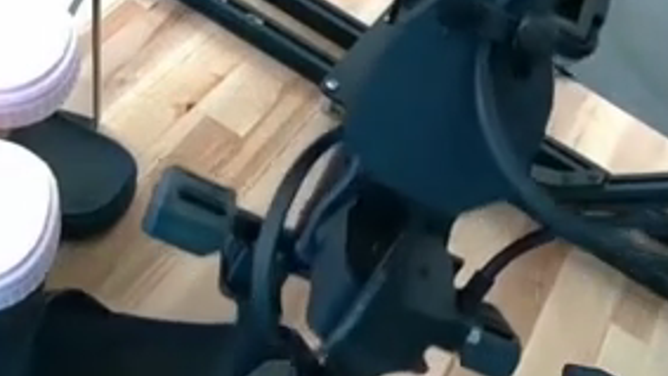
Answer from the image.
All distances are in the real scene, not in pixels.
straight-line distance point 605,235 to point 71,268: 36.9 cm.
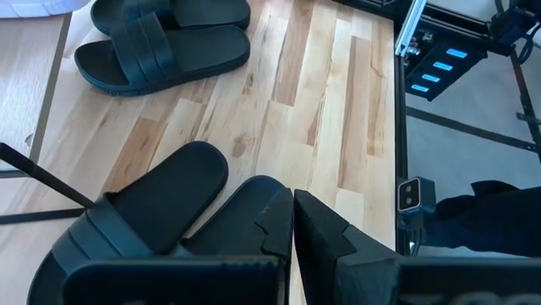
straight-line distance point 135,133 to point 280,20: 35.4 cm.
